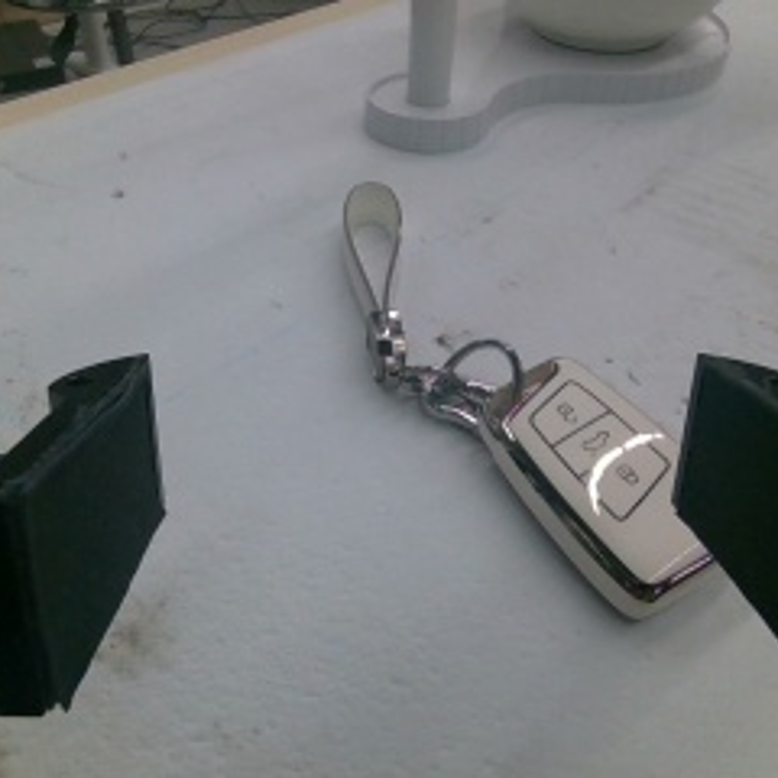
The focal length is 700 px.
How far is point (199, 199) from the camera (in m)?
0.28
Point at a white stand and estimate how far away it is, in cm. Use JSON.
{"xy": [436, 111], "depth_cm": 31.5}
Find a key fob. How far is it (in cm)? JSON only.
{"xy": [581, 452], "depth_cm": 16.8}
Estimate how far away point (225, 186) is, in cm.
29.2
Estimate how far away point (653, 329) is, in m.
0.23
